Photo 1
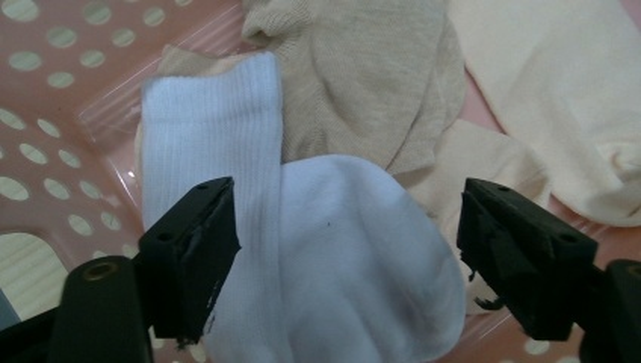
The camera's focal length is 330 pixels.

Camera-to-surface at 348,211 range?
~120mm

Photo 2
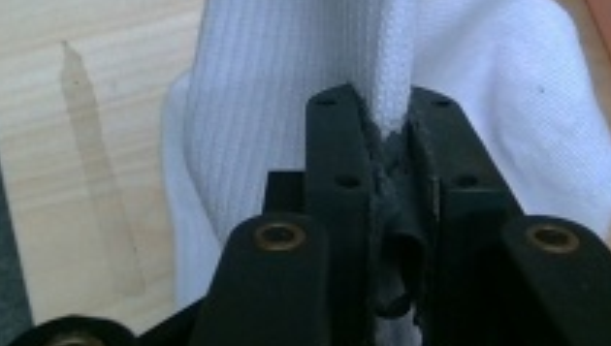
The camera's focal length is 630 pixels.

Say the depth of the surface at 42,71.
~219mm

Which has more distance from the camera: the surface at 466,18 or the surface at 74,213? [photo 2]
the surface at 74,213

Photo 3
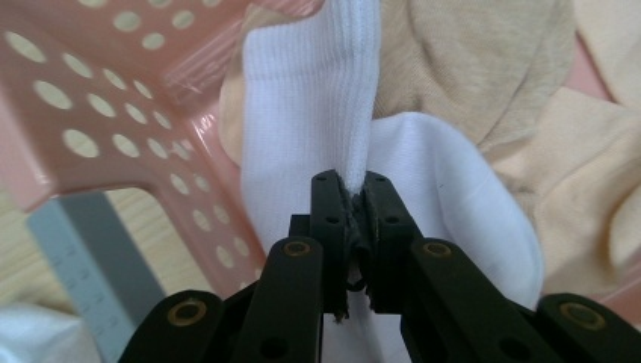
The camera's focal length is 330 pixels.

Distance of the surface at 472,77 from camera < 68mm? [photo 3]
nope

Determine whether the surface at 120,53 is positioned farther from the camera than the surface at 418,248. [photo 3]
yep

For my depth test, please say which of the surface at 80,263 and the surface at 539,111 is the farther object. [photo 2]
the surface at 80,263

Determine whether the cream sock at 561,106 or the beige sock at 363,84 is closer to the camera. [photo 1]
the beige sock

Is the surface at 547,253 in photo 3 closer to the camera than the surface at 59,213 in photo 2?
yep

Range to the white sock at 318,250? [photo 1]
~122mm

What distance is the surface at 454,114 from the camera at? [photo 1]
~142mm

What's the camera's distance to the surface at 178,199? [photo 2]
~211mm

